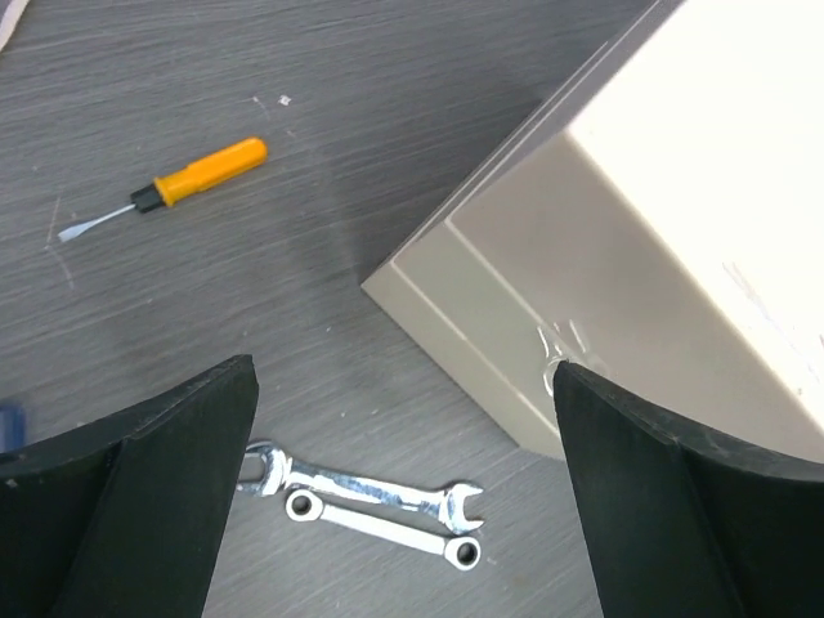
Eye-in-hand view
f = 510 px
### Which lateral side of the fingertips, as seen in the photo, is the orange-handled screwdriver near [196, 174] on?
left

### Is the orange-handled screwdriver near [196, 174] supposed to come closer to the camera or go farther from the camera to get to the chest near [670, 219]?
closer

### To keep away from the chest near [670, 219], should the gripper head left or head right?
left

